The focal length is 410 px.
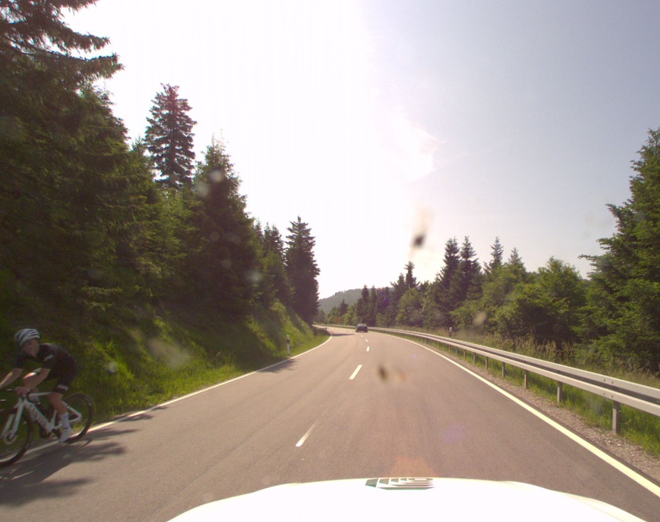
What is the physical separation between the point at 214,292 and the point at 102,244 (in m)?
9.14

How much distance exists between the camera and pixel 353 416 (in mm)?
6542

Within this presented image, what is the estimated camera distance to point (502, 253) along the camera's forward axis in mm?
48494

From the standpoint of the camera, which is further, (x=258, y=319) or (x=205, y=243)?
(x=258, y=319)

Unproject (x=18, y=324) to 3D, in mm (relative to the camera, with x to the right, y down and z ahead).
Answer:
(-7267, 1589, 10972)

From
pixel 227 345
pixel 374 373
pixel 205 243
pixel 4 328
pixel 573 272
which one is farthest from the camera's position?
pixel 573 272

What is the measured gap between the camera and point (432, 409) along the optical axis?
683cm

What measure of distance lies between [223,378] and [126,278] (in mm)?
7027

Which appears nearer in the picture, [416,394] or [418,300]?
[416,394]

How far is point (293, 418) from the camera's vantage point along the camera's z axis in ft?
22.0

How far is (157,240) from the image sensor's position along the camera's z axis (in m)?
20.9

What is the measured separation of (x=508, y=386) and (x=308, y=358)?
1157cm

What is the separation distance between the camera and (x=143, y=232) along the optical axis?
15634 millimetres

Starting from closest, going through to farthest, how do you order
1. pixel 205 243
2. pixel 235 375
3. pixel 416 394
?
pixel 416 394, pixel 235 375, pixel 205 243

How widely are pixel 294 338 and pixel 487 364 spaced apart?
966 inches

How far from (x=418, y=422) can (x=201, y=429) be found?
3291 mm

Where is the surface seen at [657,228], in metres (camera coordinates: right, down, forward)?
(8.88, -0.93, 10.23)

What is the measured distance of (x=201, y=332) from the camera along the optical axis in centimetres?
1952

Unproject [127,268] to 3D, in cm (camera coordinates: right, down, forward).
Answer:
(-876, 49, 2007)

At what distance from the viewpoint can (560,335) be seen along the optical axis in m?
25.4

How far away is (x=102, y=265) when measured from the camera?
1355cm

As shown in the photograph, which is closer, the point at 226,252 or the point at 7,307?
the point at 7,307

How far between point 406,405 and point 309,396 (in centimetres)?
227
